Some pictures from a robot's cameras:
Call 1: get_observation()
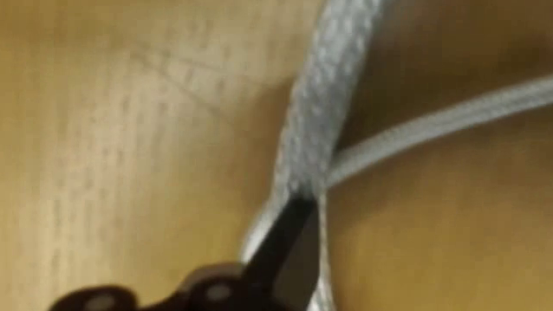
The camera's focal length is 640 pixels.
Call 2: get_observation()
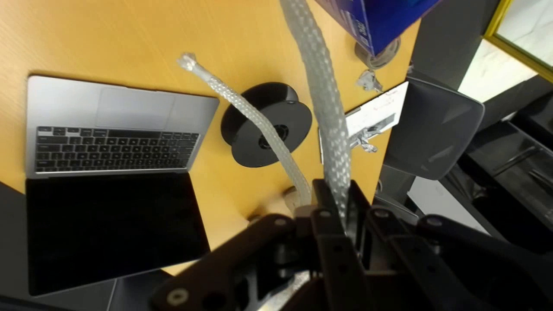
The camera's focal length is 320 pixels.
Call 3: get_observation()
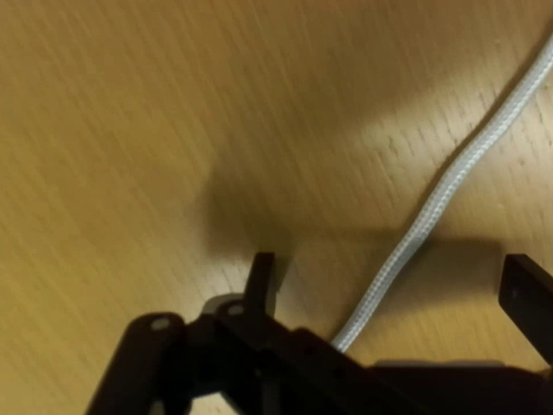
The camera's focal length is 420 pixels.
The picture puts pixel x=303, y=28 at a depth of 138 mm.
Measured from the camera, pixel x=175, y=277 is 166 mm away.
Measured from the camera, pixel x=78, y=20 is 142 mm away.
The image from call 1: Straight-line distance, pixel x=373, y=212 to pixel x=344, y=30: 51 mm.
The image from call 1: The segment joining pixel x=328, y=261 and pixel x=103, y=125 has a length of 68 mm.
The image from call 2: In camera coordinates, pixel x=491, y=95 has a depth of 3999 mm.
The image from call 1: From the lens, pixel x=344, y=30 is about 139 mm away.
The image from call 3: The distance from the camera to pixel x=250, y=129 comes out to 148 mm.
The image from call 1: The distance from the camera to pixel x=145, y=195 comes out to 176 mm.
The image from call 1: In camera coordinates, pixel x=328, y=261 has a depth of 171 mm.
